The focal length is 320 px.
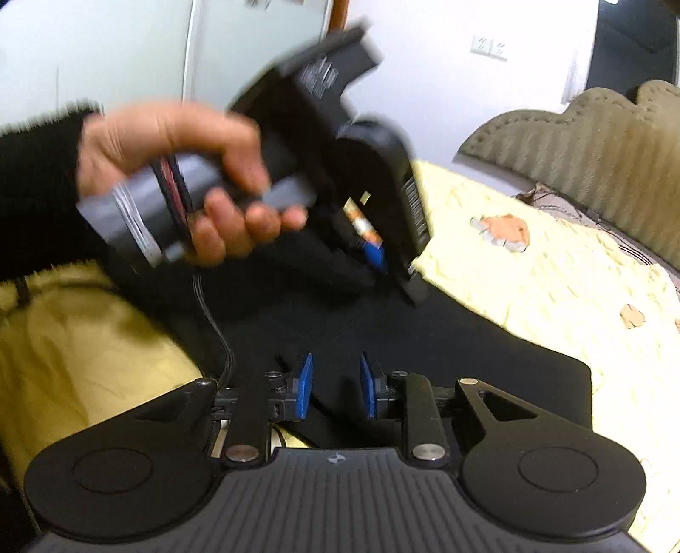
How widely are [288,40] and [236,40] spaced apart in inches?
13.02

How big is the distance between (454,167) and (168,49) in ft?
4.311

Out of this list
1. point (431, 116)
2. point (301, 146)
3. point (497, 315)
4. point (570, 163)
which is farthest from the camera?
point (431, 116)

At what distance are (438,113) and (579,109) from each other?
0.682 metres

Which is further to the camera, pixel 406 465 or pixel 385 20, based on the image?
pixel 385 20

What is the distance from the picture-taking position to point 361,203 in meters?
0.183

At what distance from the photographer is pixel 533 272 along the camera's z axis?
1.271 feet

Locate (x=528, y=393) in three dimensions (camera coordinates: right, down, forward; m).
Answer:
(0.155, 0.086, 0.216)

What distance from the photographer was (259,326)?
226mm

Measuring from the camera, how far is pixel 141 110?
4.70 inches

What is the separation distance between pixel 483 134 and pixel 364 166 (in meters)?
1.380

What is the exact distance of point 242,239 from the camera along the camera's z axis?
155 millimetres

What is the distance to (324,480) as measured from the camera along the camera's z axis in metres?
0.050

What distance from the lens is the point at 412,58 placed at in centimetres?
123.1

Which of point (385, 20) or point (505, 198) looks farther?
point (385, 20)

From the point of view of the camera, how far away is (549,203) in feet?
3.069

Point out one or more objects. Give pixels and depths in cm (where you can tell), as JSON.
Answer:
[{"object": "thin black cord", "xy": [229, 356]}, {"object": "pants", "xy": [468, 362], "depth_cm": 23.8}]

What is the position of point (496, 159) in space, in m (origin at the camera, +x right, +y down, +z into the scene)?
(0.710, -0.570, 1.225)
